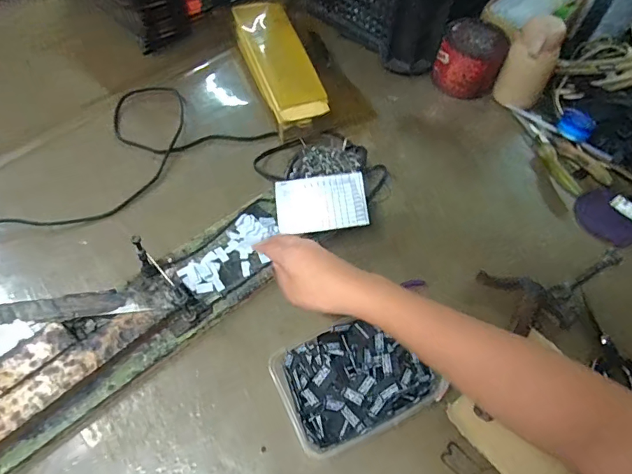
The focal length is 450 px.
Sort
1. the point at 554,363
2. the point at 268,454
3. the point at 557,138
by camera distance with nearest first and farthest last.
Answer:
the point at 554,363 → the point at 268,454 → the point at 557,138

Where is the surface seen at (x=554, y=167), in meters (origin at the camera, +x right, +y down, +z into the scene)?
(0.370, -0.108, 0.699)

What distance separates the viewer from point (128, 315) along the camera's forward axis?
0.495 metres

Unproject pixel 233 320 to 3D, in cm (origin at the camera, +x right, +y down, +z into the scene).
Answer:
(-9.7, 9.8, 52.9)

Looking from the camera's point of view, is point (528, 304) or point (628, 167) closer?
point (528, 304)

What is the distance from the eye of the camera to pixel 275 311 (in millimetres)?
535

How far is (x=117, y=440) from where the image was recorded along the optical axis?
465 millimetres

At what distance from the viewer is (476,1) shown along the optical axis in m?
0.764

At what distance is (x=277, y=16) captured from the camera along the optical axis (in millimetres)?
809

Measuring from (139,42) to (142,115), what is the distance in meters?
0.175

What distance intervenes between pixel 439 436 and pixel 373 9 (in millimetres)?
677

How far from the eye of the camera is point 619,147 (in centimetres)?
69.8

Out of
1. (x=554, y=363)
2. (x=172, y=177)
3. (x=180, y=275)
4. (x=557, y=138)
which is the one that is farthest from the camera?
(x=557, y=138)

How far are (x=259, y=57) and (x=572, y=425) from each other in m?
0.680

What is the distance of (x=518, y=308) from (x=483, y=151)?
0.913ft

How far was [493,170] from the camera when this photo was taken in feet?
2.293

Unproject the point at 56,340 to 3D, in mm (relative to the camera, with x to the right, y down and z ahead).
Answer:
(-274, 110, 475)

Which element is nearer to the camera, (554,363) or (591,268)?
(554,363)

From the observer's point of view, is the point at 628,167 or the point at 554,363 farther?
the point at 628,167

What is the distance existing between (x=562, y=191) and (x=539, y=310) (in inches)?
8.73

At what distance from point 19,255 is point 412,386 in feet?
1.650

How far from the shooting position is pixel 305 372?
1.580ft

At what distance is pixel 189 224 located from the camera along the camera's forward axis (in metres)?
0.604
